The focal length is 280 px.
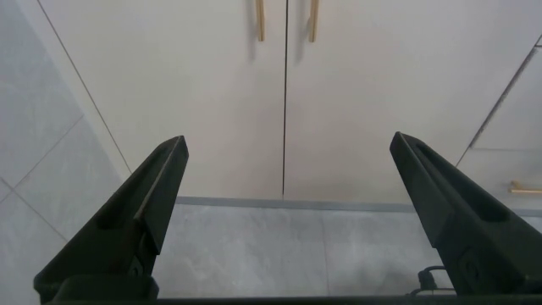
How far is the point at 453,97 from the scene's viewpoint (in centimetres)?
49.7

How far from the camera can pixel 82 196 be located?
0.575m

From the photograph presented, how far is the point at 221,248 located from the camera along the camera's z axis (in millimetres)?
741

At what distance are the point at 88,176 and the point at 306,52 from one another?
51.9 centimetres

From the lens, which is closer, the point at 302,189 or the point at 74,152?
the point at 74,152

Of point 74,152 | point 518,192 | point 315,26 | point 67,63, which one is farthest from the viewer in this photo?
point 518,192

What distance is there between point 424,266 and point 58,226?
843mm

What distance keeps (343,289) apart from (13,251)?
0.661 meters

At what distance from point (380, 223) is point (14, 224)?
82.5 centimetres

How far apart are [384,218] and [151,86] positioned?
0.710 meters

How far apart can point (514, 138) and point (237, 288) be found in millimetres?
694

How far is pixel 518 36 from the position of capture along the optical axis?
418mm

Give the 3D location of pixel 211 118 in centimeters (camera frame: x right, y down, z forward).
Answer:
(-11.5, -7.1, 54.5)

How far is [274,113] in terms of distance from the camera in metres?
0.531

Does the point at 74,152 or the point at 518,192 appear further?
the point at 518,192

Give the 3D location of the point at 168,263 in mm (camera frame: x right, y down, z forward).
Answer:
(-261, 285, 709)

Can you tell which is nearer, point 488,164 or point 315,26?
point 315,26

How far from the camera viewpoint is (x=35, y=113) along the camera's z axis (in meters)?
0.465

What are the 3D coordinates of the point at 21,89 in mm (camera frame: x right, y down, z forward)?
(-401, -104, 440)

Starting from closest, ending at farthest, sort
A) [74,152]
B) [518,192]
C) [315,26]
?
[315,26] → [74,152] → [518,192]

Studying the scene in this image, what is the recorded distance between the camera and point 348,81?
481 mm

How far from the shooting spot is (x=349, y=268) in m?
0.702

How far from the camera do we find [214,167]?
0.644m
